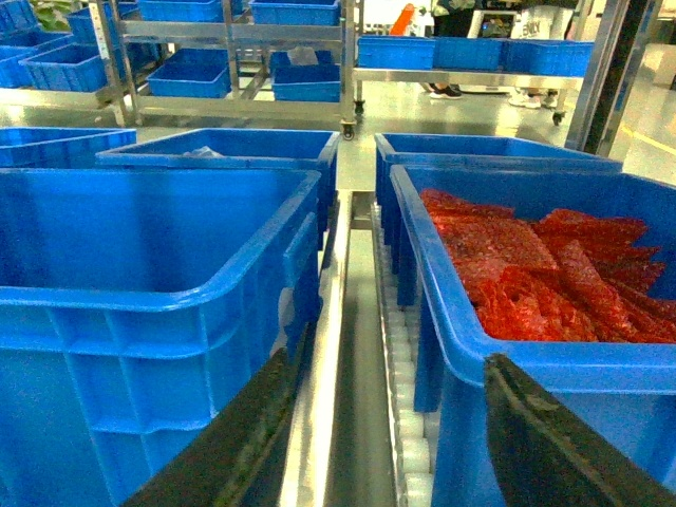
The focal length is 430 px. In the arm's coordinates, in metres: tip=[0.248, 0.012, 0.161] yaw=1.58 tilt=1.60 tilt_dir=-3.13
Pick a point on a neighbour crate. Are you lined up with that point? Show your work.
Neighbour crate: at (602, 370)
Spot straight below the gripper: below the picture
Error right in the picture ≈ 0.096 m
Error up in the picture ≈ 0.055 m
Picture right, in the arm's axes = (cos(yaw), sin(yaw)) = (cos(1.58), sin(1.58)) = (-0.009, 1.000)
Picture up, in the arm's axes = (-sin(yaw), cos(yaw)) = (-1.000, -0.009)
Move = error right × picture right + error up × picture up = 0.096 × (-0.009, 1.000) + 0.055 × (-1.000, -0.009) = (-0.056, 0.096) m
Goal = tip + move = (0.248, 0.012) + (-0.056, 0.096) = (0.192, 0.108) m
Distance to move = √((-0.056)² + 0.096²) = 0.111 m
Lined up (within 0.02 m)? 0.111 ≥ 0.02, so no
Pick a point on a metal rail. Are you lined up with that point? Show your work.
Metal rail: at (329, 349)
Spot straight below the gripper: below the picture
Error right in the picture ≈ -0.032 m
Error up in the picture ≈ 0.300 m
Picture right, in the arm's axes = (cos(yaw), sin(yaw)) = (cos(1.58), sin(1.58)) = (-0.009, 1.000)
Picture up, in the arm's axes = (-sin(yaw), cos(yaw)) = (-1.000, -0.009)
Move = error right × picture right + error up × picture up = -0.032 × (-0.009, 1.000) + 0.300 × (-1.000, -0.009) = (-0.300, -0.035) m
Goal = tip + move = (0.248, 0.012) + (-0.300, -0.035) = (-0.052, -0.023) m
Distance to move = √((-0.300)² + (-0.035)²) = 0.302 m
Lined up (within 0.02 m)? 0.302 ≥ 0.02, so no
